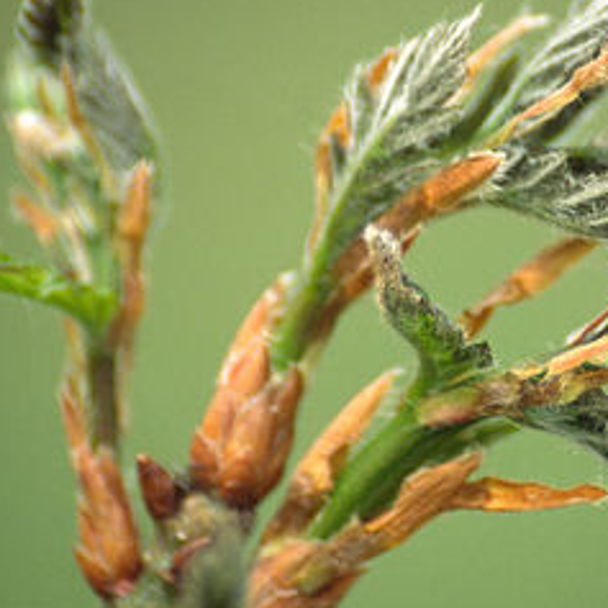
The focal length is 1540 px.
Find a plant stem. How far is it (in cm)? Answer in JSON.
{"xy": [396, 463], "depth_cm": 8.7}
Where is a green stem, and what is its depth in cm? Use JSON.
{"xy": [103, 393], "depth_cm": 9.4}
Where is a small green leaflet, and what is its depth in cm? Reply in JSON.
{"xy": [1, 273], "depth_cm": 9.0}
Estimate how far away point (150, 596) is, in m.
0.085
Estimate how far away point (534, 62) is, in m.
0.088
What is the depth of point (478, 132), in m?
0.090
